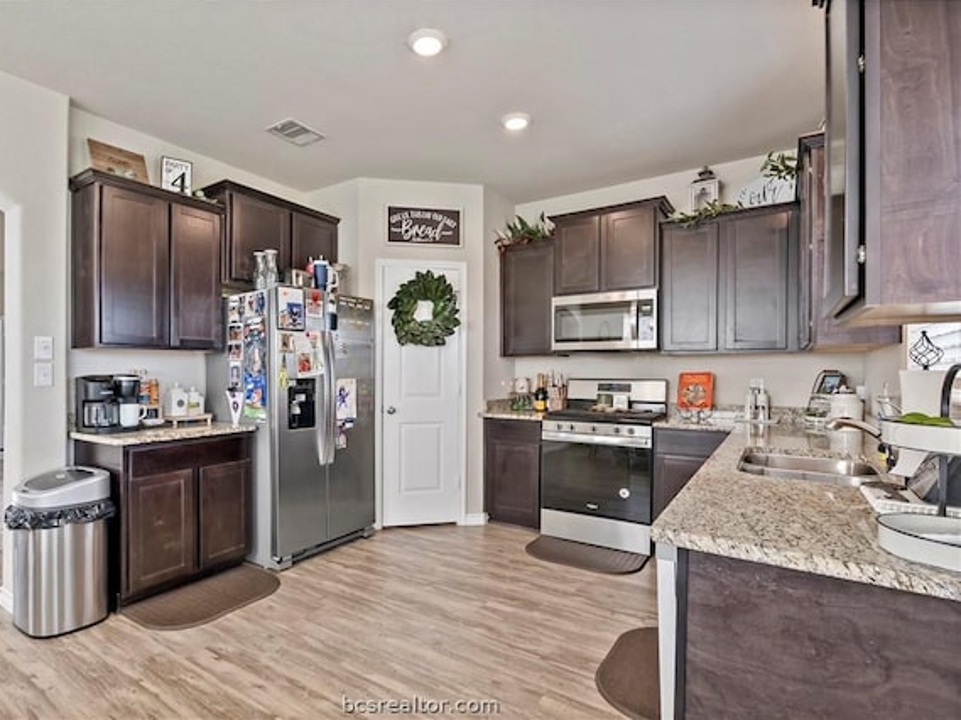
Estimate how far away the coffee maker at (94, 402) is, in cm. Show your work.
Edge pixels: (97, 374), (97, 430)
Actual size ≈ 31.7 cm
Size in pixels = 430 − 374 = 56 px
Focal length ≈ 530 px
Depth = focal length × actual size / size in pixels = 530 × 31.7 / 56 = 300.0 cm
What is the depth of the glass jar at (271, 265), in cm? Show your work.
Edge pixels: (270, 248), (272, 286)
Actual size ≈ 25.7 cm
Size in pixels = √((272 − 270)² + (286 − 248)²) = 38 px
Depth = focal length × actual size / size in pixels = 530 × 25.7 / 38 = 358.4 cm
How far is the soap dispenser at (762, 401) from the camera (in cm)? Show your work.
Edge pixels: (761, 379), (762, 423)
Actual size ≈ 30.7 cm
Size in pixels = √((762 − 761)² + (423 − 379)²) = 44 px
Depth = focal length × actual size / size in pixels = 530 × 30.7 / 44 = 369.8 cm
